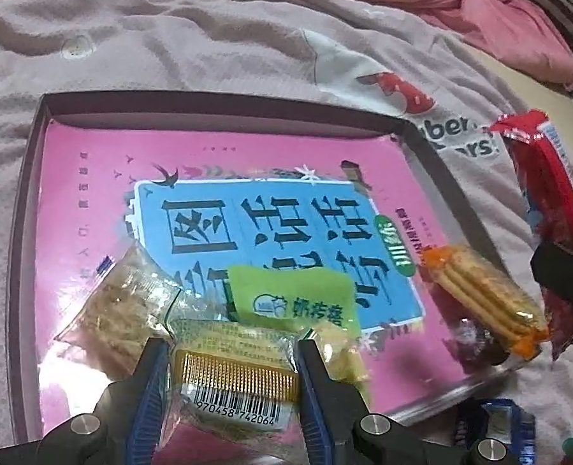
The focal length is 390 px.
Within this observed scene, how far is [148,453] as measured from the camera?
0.076m

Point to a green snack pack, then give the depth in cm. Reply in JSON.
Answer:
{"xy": [294, 303], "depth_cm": 19.2}

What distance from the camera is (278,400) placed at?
9.6 centimetres

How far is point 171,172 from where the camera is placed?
236 mm

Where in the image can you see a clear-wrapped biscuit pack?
[234,379]

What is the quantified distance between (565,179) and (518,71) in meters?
1.082

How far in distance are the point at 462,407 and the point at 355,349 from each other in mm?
103

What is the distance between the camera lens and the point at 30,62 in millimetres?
254

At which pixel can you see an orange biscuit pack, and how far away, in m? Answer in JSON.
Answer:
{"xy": [482, 300], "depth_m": 0.222}

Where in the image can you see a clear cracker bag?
(122, 316)

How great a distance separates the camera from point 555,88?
107.2 cm

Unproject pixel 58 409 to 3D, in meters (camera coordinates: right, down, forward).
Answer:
(-0.094, 0.074, 0.132)

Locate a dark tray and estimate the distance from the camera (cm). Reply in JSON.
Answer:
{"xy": [23, 258], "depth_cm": 15.2}

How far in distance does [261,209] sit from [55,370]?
0.494ft

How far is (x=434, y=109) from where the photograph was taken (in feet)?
1.234

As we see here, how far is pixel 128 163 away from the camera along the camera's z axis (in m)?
0.227

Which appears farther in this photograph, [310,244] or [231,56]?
[231,56]

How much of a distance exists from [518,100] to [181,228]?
55.8cm

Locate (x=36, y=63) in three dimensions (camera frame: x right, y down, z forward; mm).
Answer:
(-200, -144, 255)

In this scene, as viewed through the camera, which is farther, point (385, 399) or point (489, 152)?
point (489, 152)

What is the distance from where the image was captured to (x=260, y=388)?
0.313 ft

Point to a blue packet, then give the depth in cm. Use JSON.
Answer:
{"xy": [498, 427], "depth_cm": 18.7}

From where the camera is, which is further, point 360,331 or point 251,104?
point 251,104
